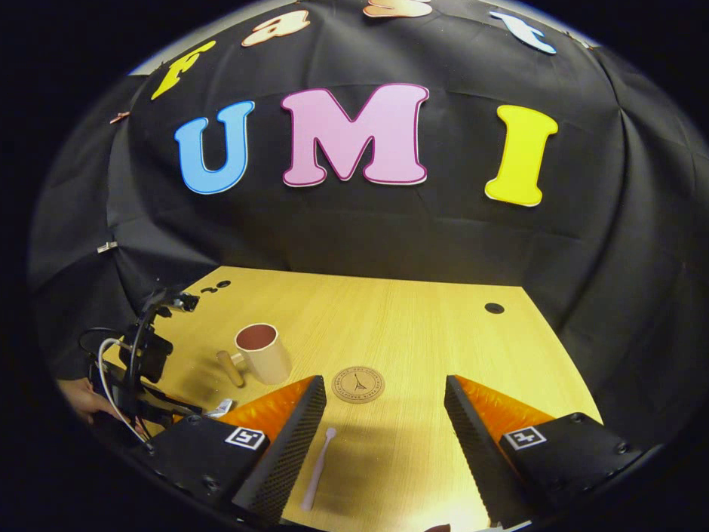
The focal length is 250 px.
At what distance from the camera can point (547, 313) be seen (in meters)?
0.622

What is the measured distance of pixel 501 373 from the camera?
324 mm

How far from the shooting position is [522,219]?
1.700 ft

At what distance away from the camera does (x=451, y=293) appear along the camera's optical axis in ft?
2.017

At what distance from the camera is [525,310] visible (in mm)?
488

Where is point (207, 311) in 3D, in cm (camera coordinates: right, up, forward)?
(-44.7, -14.8, 62.4)

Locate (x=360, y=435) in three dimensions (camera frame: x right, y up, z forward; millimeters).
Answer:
(2, -263, 257)

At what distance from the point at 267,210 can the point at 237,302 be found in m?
0.324

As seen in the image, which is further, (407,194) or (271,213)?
(271,213)

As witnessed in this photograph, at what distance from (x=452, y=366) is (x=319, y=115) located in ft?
2.249

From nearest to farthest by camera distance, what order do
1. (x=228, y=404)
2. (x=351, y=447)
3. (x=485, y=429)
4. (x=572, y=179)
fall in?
(x=485, y=429)
(x=351, y=447)
(x=228, y=404)
(x=572, y=179)

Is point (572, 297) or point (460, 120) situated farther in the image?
point (572, 297)

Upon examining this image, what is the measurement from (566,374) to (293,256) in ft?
2.673

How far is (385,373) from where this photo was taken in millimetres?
375

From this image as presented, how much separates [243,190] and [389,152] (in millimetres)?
445

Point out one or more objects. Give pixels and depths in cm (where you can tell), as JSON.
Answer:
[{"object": "toothbrush", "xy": [317, 468]}, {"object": "coaster", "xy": [357, 383], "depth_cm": 35.7}]

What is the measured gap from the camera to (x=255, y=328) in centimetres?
36.4

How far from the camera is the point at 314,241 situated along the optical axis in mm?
720
